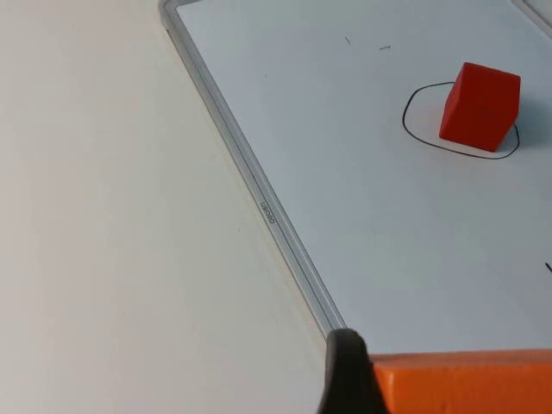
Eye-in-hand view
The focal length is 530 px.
Which is the closer of the two, the spot at (67,199) or the orange cube @ (466,384)? Answer in a sentence.
The orange cube @ (466,384) is in front.
I need to know: is the spot at (144,343) nearer the camera than the spot at (521,37) is? (Y/N)
Y.
Does the spot at (379,349) fall at a range of less than 20 cm from the camera? (Y/N)
N.
the spot at (260,53) further from lens than the spot at (47,268)
(Y/N)
Y.
Tell me how far it is between the spot at (521,37) and the orange cube @ (466,384). I need it in cm. Tell me briefly.
Best guess: 58.2 cm.
Estimate the camera's range to the spot at (523,71). I need it in cm. Tell me briefly.
Approximately 54.5 cm.
